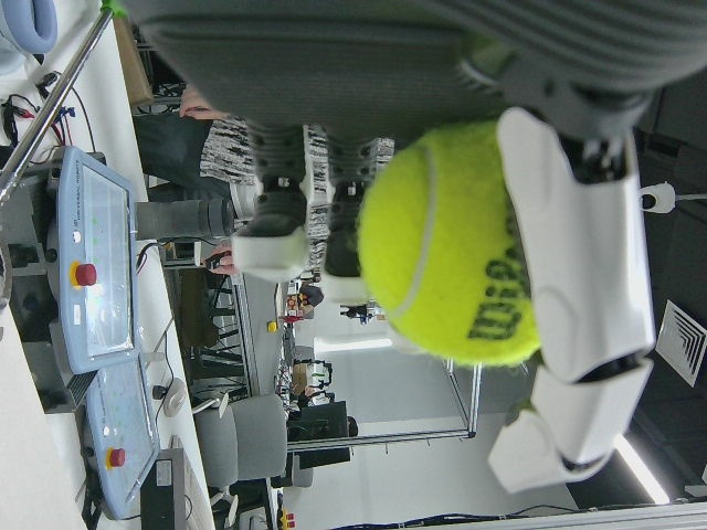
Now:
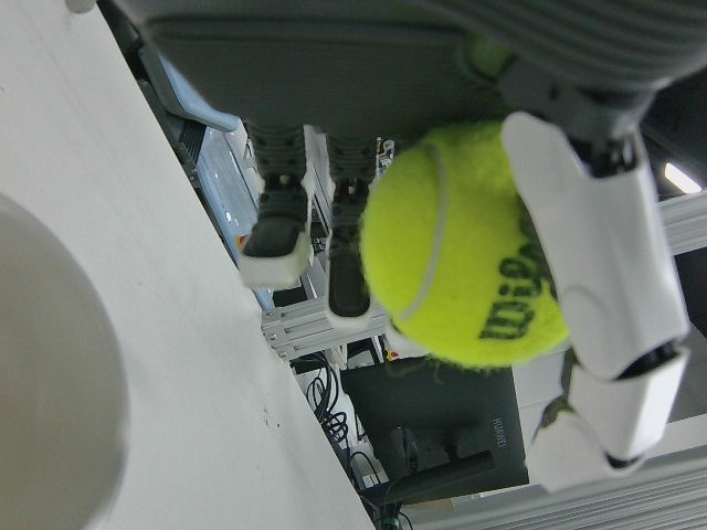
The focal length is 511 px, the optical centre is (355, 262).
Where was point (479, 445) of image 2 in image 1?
out of view
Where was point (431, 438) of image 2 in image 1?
out of view
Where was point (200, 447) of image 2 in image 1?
out of view
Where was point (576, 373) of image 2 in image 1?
on the gripper
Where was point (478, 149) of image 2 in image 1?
moved
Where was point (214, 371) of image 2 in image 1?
out of view
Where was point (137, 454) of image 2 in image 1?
out of view
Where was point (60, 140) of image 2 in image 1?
out of view
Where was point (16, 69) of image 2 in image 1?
out of view
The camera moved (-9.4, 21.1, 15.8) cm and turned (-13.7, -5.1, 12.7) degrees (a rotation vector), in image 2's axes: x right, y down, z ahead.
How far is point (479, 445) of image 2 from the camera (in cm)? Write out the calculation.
Same point in image 1: out of view, so can't triangulate
Estimated depth ≈ 111.6 cm
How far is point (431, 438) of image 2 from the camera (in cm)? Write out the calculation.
Same point in image 1: out of view, so can't triangulate
Estimated depth ≈ 110.4 cm
